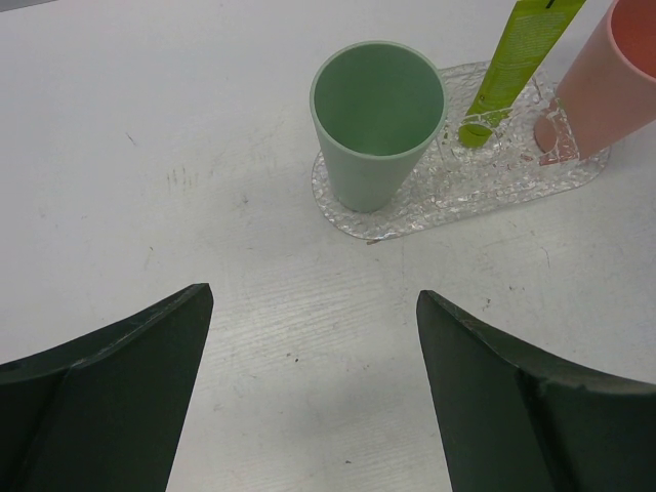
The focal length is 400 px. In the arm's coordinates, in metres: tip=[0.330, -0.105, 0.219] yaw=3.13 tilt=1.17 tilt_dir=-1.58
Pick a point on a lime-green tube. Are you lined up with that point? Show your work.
Lime-green tube: at (538, 23)
Going straight down, the gripper lands at: (322, 337)
Gap right in the picture ≈ 0.135 m
Gap up in the picture ≈ 0.184 m
Picture right, in the arm's axes = (cos(yaw), sin(yaw)) = (cos(3.13), sin(3.13)) = (-1.000, 0.012)
Picture up, in the arm's axes = (-sin(yaw), cos(yaw)) = (-0.012, -1.000)
Move = gap right × picture right + gap up × picture up = 0.135 × (-1.000, 0.012) + 0.184 × (-0.012, -1.000) = (-0.137, -0.182) m
Target = tip + move = (0.330, -0.105) + (-0.137, -0.182) = (0.193, -0.287) m
Distance to move = √((-0.137)² + (-0.182)²) = 0.228 m
Lined up (within 0.02 m)? 0.228 ≥ 0.02, so no
